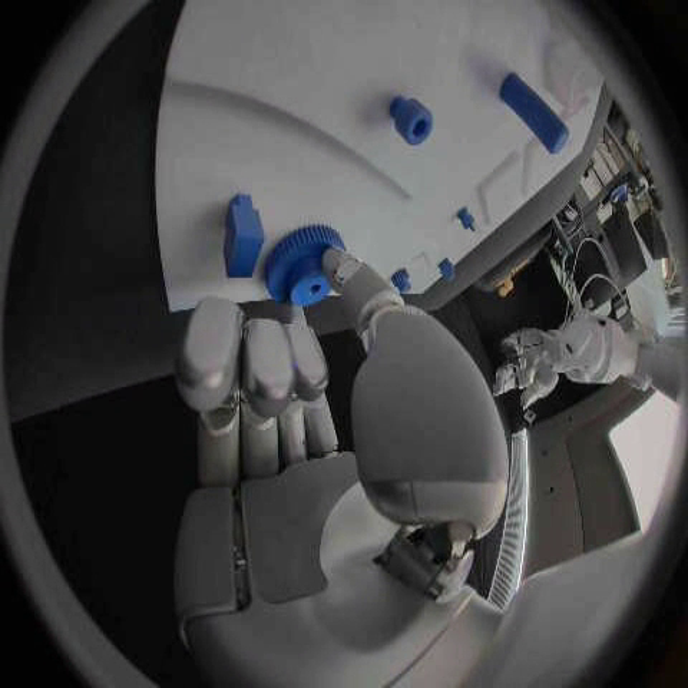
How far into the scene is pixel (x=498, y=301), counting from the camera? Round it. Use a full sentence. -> Relative to the camera, pixel (x=498, y=301) sits at a depth of 1.95 metres.
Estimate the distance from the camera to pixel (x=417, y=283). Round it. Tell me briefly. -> Pixel (x=417, y=283) sits 0.30 metres from the camera.
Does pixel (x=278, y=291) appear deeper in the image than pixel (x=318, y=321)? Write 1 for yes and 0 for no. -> 0
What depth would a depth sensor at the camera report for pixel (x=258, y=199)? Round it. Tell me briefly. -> The camera depth at pixel (x=258, y=199) is 0.08 metres.
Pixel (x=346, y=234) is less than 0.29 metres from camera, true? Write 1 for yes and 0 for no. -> 1
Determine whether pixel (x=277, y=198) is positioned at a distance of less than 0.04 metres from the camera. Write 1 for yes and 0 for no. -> 0
